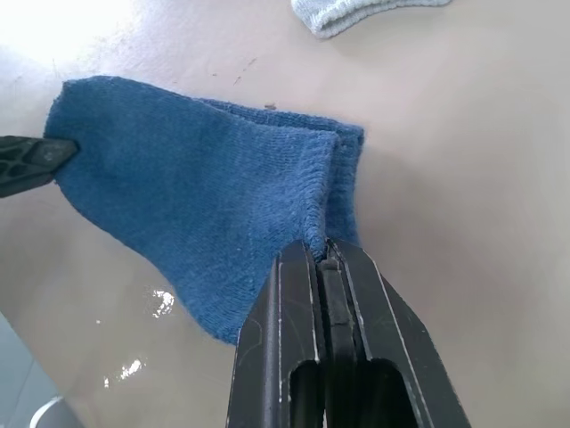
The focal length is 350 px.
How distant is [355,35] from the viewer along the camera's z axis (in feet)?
0.608

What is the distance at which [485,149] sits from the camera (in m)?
0.140

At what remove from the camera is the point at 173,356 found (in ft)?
0.540

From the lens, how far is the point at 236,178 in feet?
0.457

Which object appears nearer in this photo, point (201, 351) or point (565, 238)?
point (565, 238)

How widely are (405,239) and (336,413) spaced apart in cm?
9.1

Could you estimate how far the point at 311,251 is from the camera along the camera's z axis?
3.49 inches

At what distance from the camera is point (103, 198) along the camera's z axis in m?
0.165

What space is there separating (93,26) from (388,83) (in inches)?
9.93

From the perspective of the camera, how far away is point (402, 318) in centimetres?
6.3

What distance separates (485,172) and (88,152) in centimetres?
17.8

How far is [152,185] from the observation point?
0.158 metres

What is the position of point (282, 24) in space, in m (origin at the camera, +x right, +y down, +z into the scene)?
(0.001, -0.114, 0.211)

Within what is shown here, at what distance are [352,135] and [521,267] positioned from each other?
82 millimetres

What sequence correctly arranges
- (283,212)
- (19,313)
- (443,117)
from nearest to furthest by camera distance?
(283,212)
(443,117)
(19,313)

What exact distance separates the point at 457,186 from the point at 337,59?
9.4 cm

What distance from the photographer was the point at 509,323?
0.118 metres

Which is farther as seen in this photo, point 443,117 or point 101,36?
point 101,36

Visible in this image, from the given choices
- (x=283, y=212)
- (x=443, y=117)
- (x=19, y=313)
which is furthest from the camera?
(x=19, y=313)

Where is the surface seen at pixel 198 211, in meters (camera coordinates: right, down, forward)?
(-0.034, -0.001, 0.146)

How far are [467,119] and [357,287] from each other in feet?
0.373

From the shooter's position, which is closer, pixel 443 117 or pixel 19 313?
pixel 443 117

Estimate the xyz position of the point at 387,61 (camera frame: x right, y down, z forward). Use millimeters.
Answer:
(53, -75, 172)
